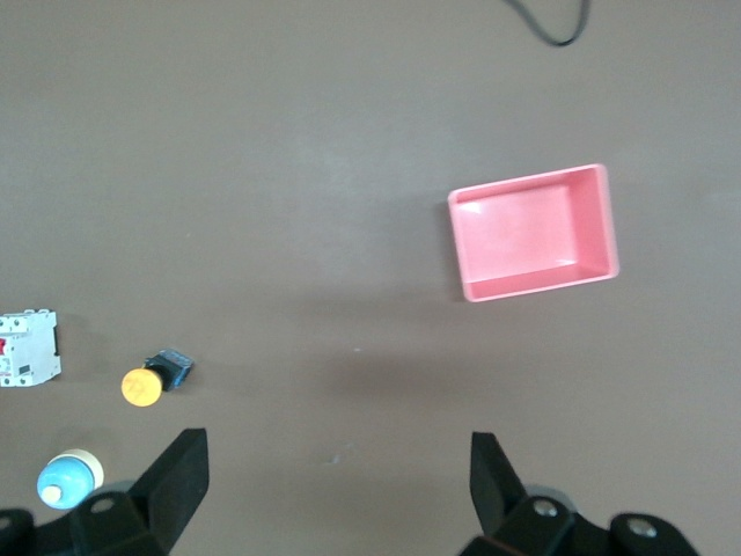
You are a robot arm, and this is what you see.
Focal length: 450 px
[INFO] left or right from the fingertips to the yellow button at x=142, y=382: left
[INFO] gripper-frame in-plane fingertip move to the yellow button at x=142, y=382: 216 millimetres left, 75 millimetres down
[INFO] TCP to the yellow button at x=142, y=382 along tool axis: 275 millimetres
